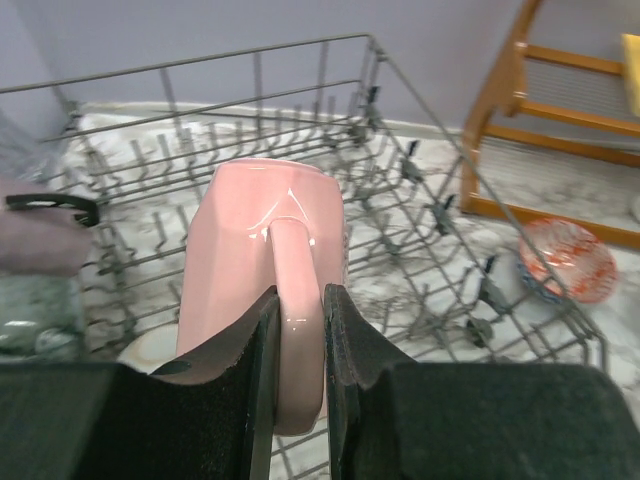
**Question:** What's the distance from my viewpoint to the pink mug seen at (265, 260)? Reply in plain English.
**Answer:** From the viewpoint of this photo, the pink mug seen at (265, 260) is 15.6 cm away.

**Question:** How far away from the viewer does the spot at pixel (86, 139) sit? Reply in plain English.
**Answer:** The camera's distance to the spot at pixel (86, 139) comes out to 57.9 cm.

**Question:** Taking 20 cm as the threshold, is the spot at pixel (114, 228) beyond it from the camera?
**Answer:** yes

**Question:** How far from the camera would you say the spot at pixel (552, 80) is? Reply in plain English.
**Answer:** From the viewpoint of this photo, the spot at pixel (552, 80) is 51.3 cm away.

